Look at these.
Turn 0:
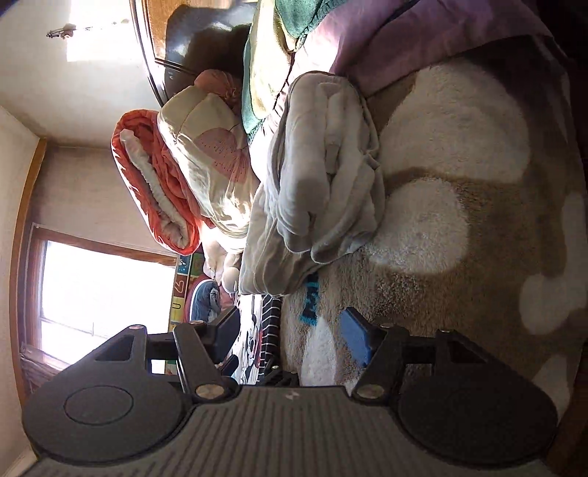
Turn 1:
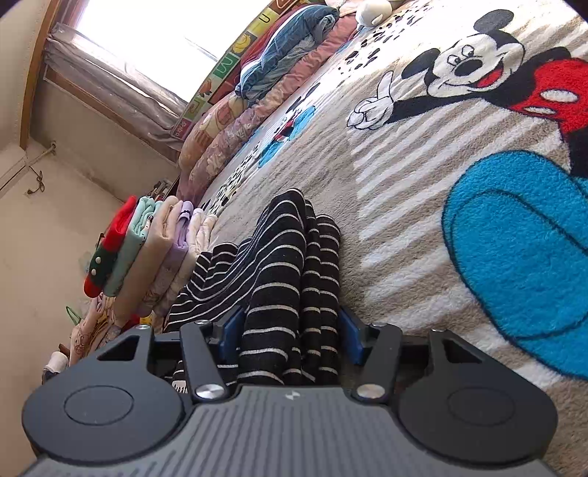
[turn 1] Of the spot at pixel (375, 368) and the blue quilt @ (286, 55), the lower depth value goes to the spot at pixel (375, 368).
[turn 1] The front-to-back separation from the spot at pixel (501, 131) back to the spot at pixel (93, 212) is 70.2 in.
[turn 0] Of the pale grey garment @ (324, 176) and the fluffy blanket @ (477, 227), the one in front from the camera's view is the fluffy blanket.
